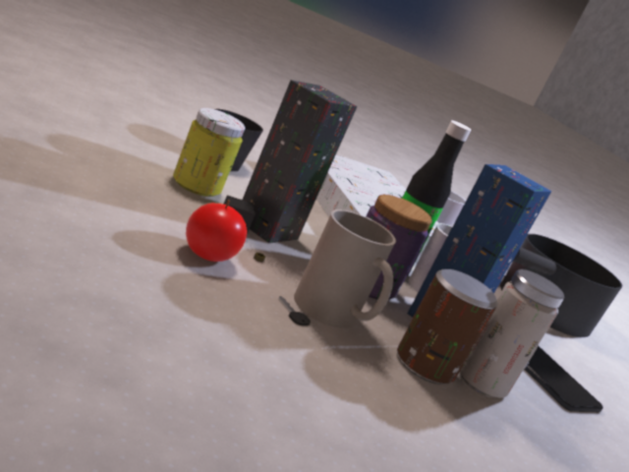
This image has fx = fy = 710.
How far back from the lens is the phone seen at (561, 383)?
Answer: The phone seen at (561, 383) sits about 90 centimeters away.
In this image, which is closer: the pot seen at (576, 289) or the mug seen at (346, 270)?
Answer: The mug, by the look of it.
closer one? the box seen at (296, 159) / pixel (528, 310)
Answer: Pixel (528, 310), by the look of it.
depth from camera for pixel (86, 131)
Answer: Looks like 105 centimeters.
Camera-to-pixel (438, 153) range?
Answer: Depth: 99 centimeters.
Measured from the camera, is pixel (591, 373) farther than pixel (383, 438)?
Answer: yes
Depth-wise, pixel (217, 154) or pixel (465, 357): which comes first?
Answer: Pretty sure it's pixel (465, 357).
